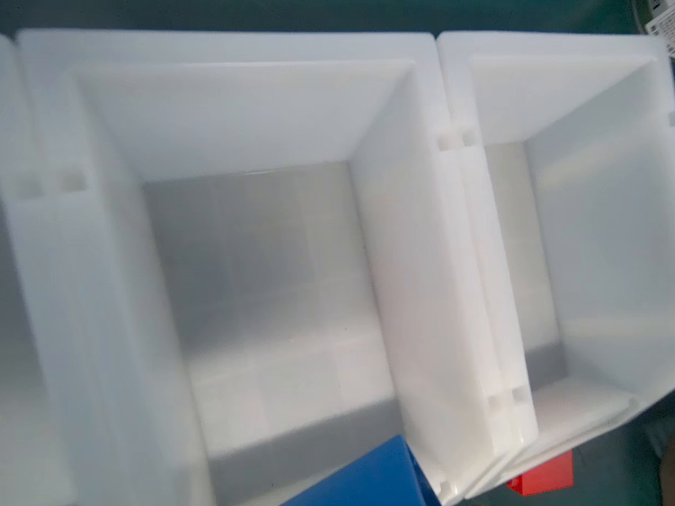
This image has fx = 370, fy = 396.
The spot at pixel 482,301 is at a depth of 0.129 meters.
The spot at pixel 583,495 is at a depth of 0.217 meters.
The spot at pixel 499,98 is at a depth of 0.170 meters.
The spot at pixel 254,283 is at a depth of 0.181 meters.
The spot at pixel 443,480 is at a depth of 0.151 meters.
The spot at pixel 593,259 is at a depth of 0.196 meters.
